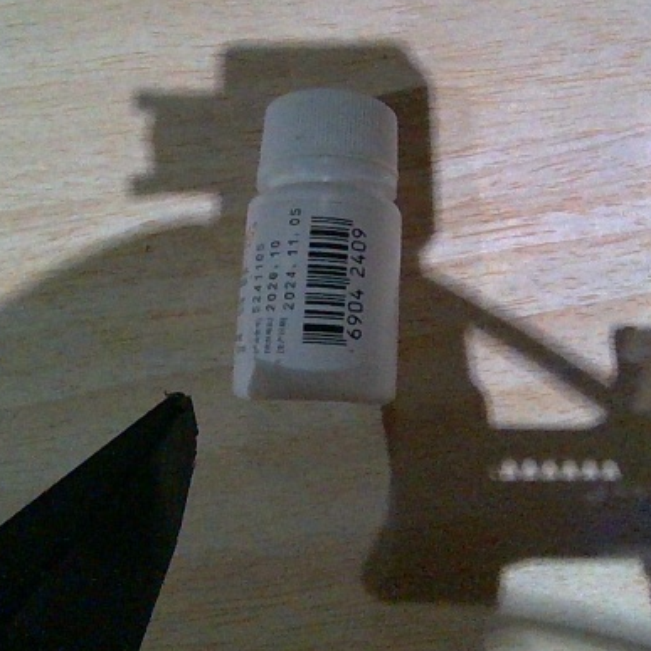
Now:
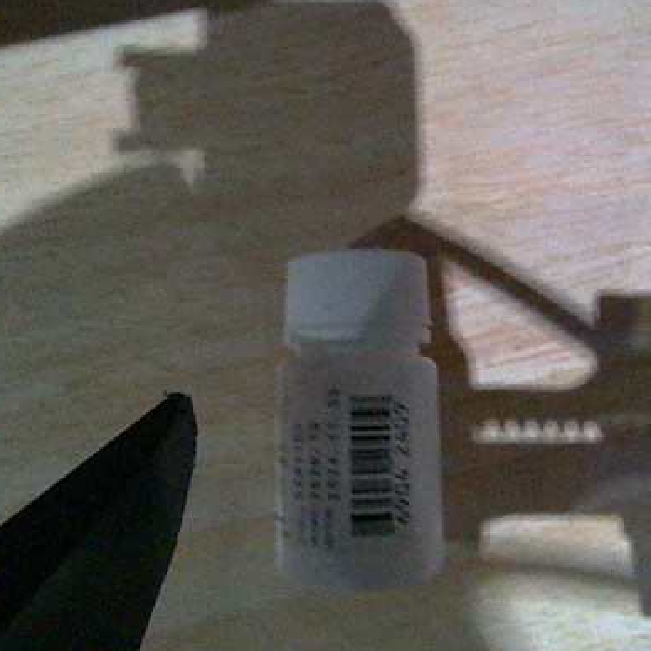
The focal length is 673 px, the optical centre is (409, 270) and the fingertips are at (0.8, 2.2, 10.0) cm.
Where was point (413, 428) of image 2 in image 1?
[371, 254]
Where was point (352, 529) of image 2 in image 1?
[303, 337]
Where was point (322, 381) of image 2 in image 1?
[285, 203]
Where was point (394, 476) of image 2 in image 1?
[348, 294]
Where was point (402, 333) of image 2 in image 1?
[368, 173]
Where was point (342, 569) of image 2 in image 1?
[290, 374]
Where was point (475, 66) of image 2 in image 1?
out of view
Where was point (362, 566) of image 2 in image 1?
[310, 373]
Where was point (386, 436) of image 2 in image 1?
[343, 255]
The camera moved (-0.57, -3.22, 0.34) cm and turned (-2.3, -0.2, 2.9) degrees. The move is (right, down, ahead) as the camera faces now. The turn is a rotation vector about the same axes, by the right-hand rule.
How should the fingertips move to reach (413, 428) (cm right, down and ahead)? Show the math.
Same point in image 1: (371, 254)
Lens distortion: small
Without the rotation = (371, 254) rotated by (2.3, 0.2, -2.9) degrees = (372, 229)
Shift in y = 229 - 428 = -199 px
Pixels from centre = 229 - 270 = -41 px
Depth = (focal length × move down - pixels from centre × move ahead) / shift = (673 × (-3.22) - (-41) × 0.34) / (-199) = (-2167.06 - (-13.94)) / (-199) = -2153.12 / (-199) = 10.8 cm
Right of the camera = (x - centre x) × depth / focal length = (413 - 409) × 10.8 / 673 = 0.1 cm
Down from the camera = (y - centre y) × depth / focal length = (428 - 270) × 10.8 / 673 = 2.5 cm
From the fingertips = (right, down, depth) - fingertips = (0.1, 2.5, 10.8) - (0.8, 2.2, 10.0) = (-0.7, 0.3, 0.8) cm
Between the fingers? maybe
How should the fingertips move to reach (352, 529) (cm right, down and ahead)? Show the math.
Same point in image 1: (303, 337)
Lens distortion: small
Without the rotation = (303, 337) rotated by (2.3, 0.2, -2.9) degrees = (309, 315)
Shift in y = 315 - 529 = -214 px
Pixels from centre = 315 - 270 = 45 px
Depth = (focal length × move down - pixels from centre × move ahead) / shift = (673 × (-3.22) - 45 × 0.34) / (-214) = (-2167.06 - 15.3) / (-214) = -2182.36 / (-214) = 10.2 cm
Right of the camera = (x - centre x) × depth / focal length = (352 - 409) × 10.2 / 673 = -0.9 cm
Down from the camera = (y - centre y) × depth / focal length = (529 - 270) × 10.2 / 673 = 3.9 cm
From the fingertips = (right, down, depth) - fingertips = (-0.9, 3.9, 10.2) - (0.8, 2.2, 10.0) = (-1.7, 1.7, 0.2) cm
Between the fingers? maybe
